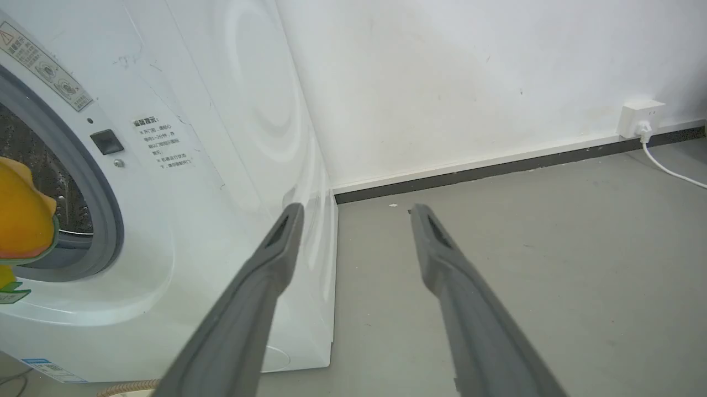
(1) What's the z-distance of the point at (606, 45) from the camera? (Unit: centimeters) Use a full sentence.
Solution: Seen from the camera, the point at (606, 45) lies at a depth of 64.7 cm.
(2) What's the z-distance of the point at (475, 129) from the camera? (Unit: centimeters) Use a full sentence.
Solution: Seen from the camera, the point at (475, 129) lies at a depth of 77.0 cm.
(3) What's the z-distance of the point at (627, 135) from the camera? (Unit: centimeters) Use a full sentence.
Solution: Seen from the camera, the point at (627, 135) lies at a depth of 75.4 cm.
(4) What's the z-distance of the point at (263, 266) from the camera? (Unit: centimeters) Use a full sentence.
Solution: Seen from the camera, the point at (263, 266) lies at a depth of 8.0 cm.
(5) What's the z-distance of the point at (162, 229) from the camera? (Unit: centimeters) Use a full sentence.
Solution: Seen from the camera, the point at (162, 229) lies at a depth of 31.3 cm.
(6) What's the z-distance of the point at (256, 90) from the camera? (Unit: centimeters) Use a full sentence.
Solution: Seen from the camera, the point at (256, 90) lies at a depth of 37.9 cm.
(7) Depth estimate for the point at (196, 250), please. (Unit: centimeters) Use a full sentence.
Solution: The photo places the point at (196, 250) at a depth of 30.5 cm.
